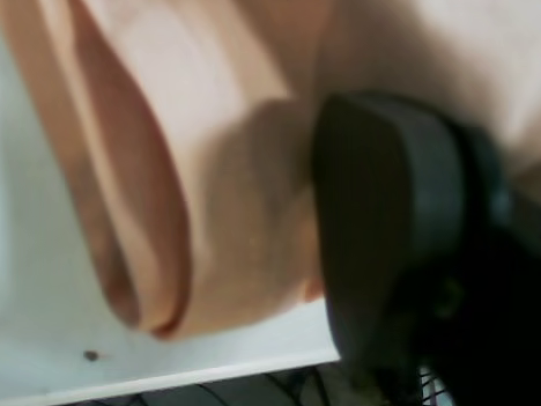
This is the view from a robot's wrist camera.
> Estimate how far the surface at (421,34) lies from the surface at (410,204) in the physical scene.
0.035 metres
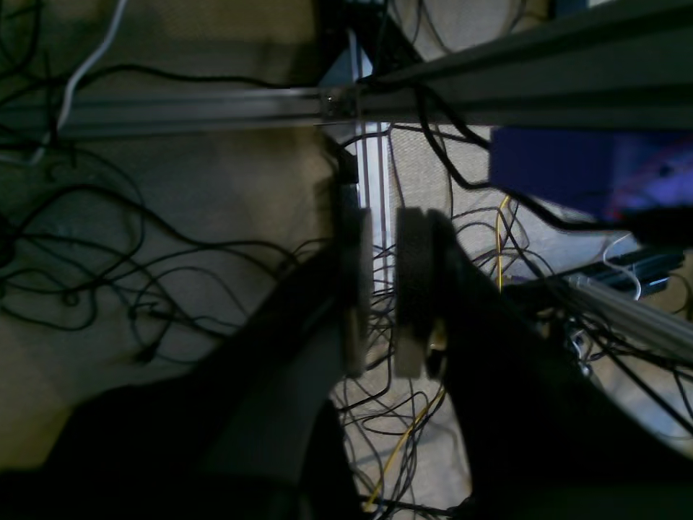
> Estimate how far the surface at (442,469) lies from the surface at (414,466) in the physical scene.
0.089 metres
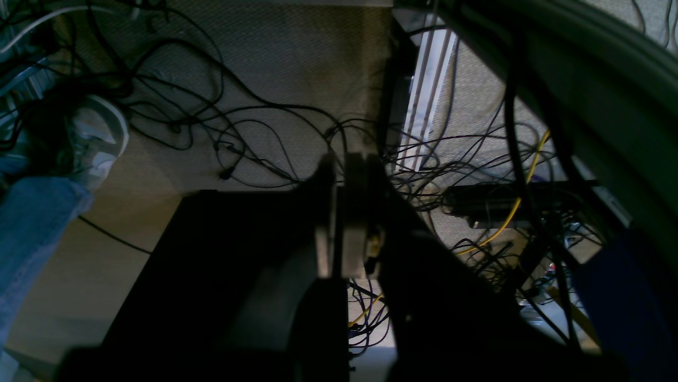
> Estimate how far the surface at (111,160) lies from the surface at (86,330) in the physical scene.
1.456 metres
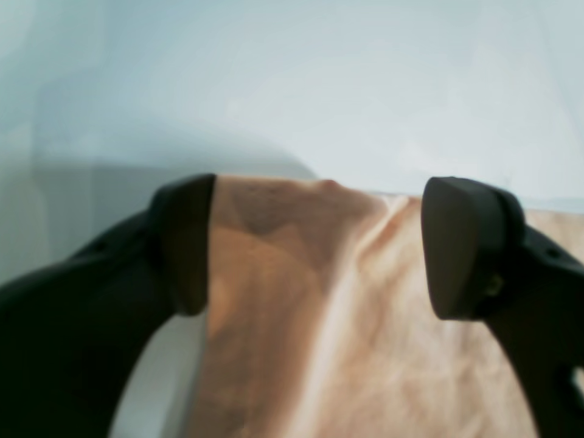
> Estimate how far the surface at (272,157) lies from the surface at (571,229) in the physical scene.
0.152 metres
